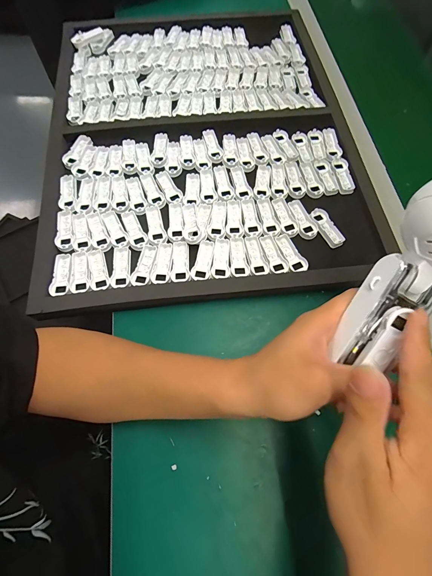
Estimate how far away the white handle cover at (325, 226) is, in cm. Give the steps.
Opposite edges: (314, 209), (340, 246)
Physical span ≈ 5.8 cm
Span in pixels = √((340 - 314)² + (246 - 209)²) = 45 px
Focal length ≈ 300 px
Depth = focal length · physical span / span in pixels = 300 · 5.8 / 45 = 38.7 cm
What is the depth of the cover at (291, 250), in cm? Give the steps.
Opposite edges: (282, 234), (302, 271)
Physical span ≈ 5.1 cm
Span in pixels = √((302 - 282)² + (271 - 234)²) = 42 px
Depth = focal length · physical span / span in pixels = 300 · 5.1 / 42 = 36.4 cm
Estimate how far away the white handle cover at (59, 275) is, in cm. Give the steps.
Opposite edges: (61, 254), (58, 296)
Physical span ≈ 5.0 cm
Span in pixels = √((61 - 58)² + (296 - 254)²) = 42 px
Depth = focal length · physical span / span in pixels = 300 · 5.0 / 42 = 35.7 cm
